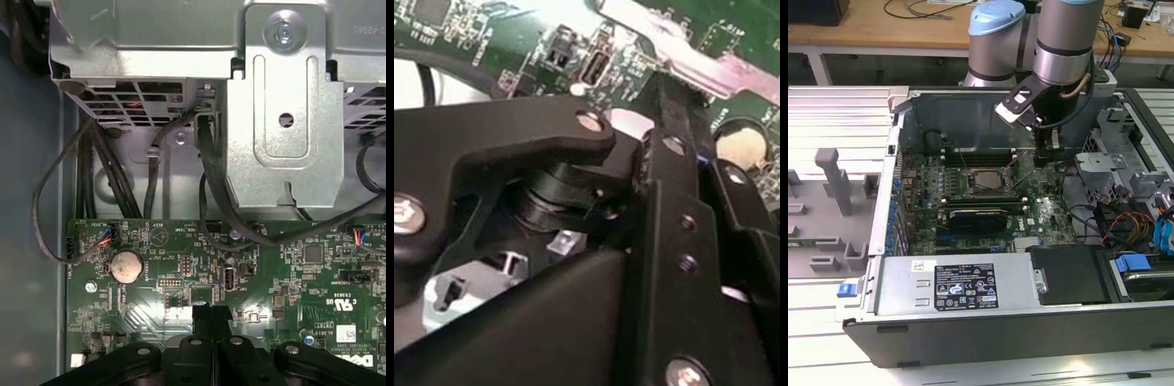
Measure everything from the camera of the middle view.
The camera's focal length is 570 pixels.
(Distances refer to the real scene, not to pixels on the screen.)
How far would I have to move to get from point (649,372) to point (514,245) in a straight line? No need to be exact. About 5 cm.
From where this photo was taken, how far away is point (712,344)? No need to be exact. About 7 cm.
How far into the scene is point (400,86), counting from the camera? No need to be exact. About 23 cm.
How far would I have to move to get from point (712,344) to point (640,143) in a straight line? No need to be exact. About 6 cm.
